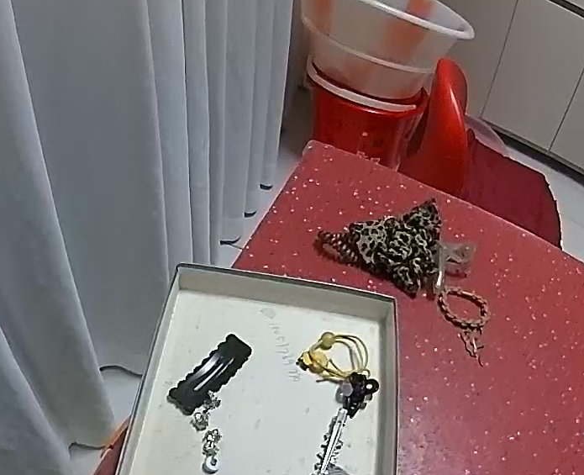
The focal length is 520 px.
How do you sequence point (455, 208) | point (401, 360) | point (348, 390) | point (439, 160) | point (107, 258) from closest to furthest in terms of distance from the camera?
point (348, 390), point (401, 360), point (455, 208), point (107, 258), point (439, 160)

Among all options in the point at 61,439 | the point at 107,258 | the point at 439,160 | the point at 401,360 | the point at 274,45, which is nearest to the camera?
the point at 401,360

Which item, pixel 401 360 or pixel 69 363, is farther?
pixel 69 363

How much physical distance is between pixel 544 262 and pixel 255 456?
17.94 inches

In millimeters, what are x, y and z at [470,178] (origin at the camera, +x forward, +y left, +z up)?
(1150, -414, 150)

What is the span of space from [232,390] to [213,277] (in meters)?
0.111

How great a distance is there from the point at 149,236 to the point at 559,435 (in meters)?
0.592

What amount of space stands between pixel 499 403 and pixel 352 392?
0.162 metres

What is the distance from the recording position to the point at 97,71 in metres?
0.534

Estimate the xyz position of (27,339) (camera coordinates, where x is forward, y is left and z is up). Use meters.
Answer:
(0.606, 0.344, -0.125)

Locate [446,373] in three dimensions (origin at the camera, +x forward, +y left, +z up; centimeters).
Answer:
(47.6, -15.3, -12.1)

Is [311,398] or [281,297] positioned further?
[281,297]

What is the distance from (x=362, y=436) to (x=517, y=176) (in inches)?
38.51

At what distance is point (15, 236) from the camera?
49.1cm

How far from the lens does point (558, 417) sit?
1.519ft

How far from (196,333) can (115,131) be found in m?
0.285

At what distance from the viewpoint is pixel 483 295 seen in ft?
1.829

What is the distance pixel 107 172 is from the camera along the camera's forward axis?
2.076 feet

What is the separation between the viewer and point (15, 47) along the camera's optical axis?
0.371 m

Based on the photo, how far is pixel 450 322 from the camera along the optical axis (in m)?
0.521

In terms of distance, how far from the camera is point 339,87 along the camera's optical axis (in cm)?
131.4

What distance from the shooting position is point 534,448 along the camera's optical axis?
435mm

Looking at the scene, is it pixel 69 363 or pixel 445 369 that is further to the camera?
pixel 69 363
